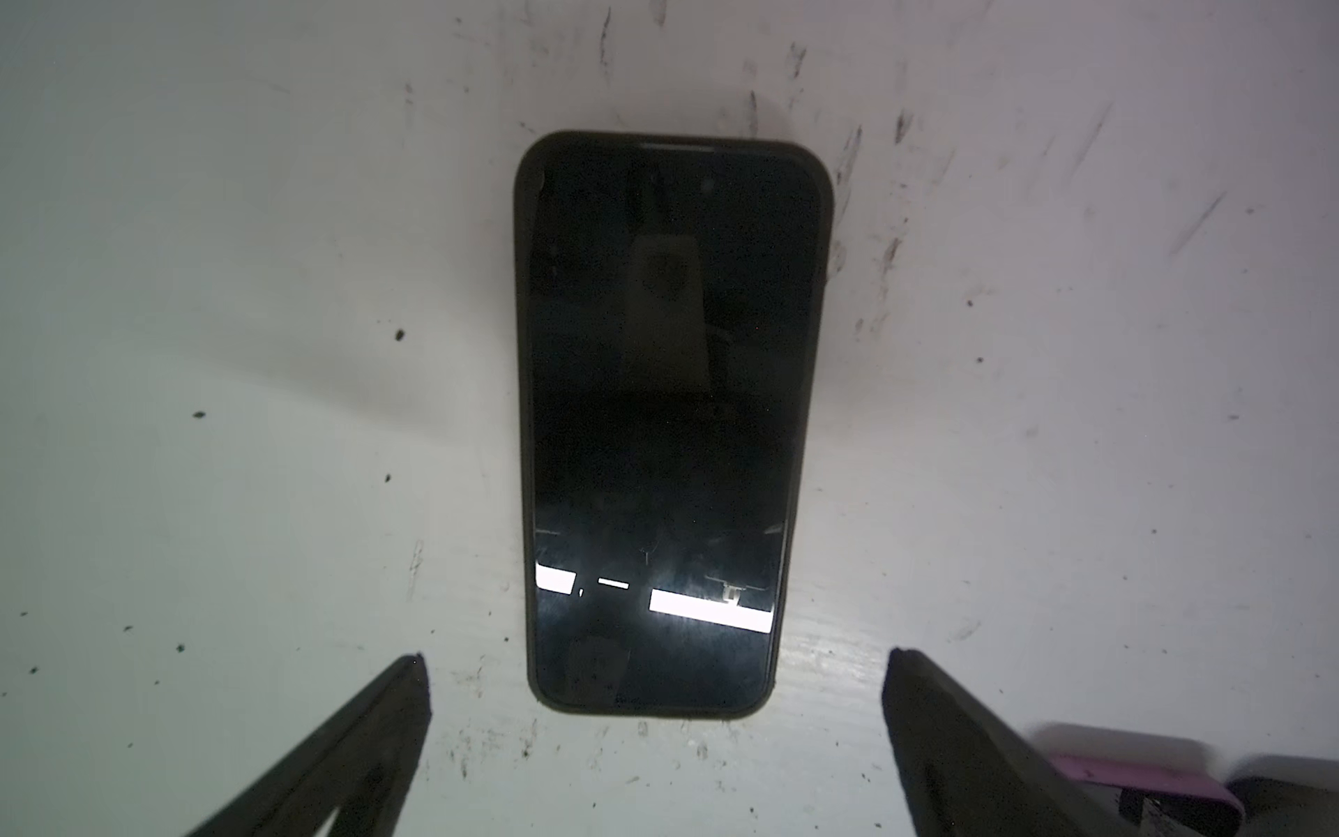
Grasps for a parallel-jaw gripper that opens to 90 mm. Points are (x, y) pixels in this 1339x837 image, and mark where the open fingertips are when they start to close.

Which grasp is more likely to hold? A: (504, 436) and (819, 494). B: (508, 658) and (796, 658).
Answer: A

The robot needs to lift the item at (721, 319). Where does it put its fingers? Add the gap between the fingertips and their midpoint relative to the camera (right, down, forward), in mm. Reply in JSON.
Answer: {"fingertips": [[500, 455], [820, 469]], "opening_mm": 90, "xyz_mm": [0, 13, 132]}

